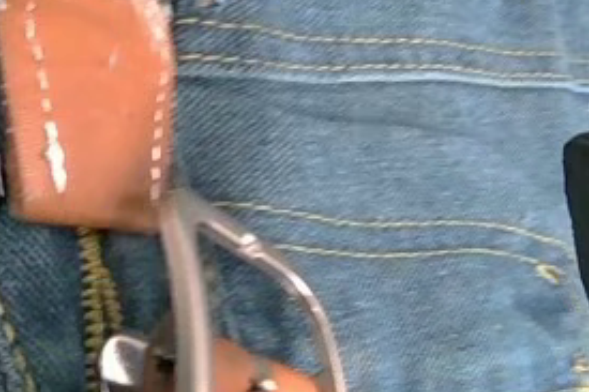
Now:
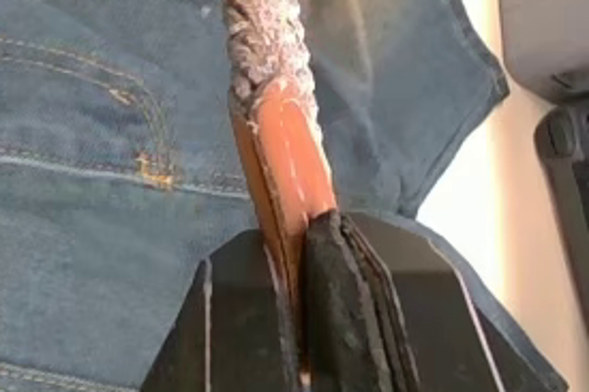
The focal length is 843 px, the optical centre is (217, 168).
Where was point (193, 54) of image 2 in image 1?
out of view
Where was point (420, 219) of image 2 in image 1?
out of view
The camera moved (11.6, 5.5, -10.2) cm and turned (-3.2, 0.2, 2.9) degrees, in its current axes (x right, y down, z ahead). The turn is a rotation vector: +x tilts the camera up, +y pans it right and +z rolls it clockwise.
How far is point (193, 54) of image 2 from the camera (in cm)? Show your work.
Match in image 1: out of view, so can't triangulate
Estimated depth ~ 34.7 cm
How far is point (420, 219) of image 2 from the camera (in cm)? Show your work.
Match in image 1: out of view, so can't triangulate
Estimated depth ~ 47.3 cm
